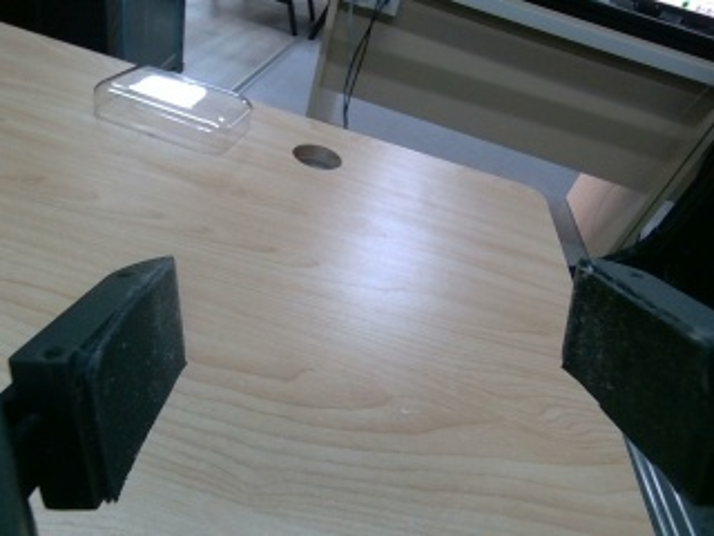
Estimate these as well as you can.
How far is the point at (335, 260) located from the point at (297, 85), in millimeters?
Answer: About 1913 millimeters
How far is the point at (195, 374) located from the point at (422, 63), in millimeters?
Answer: About 1188 millimeters
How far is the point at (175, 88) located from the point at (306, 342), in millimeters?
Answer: About 307 millimeters
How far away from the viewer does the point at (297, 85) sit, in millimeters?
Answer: About 2089 millimeters
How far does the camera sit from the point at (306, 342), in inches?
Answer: About 11.5 inches
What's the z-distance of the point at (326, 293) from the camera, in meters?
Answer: About 0.329 meters
